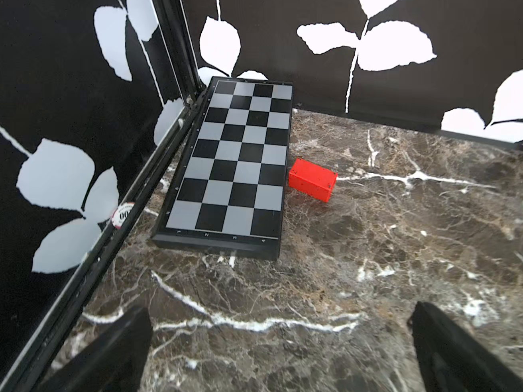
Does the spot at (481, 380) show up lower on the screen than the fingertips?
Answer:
Yes.
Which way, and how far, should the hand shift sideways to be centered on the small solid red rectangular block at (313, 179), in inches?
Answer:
Right by 1.8in.
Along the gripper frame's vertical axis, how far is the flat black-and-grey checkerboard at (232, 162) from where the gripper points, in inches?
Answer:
Down by 2.8in.
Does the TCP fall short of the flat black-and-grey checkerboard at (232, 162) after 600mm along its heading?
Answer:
No.
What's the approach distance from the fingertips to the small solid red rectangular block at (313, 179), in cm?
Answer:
Roughly 23.5cm.
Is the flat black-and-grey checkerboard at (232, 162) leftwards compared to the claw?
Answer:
Yes.
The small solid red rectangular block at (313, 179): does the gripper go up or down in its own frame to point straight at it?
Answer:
Down.
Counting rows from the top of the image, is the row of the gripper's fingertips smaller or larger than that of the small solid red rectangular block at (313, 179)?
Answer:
Larger.
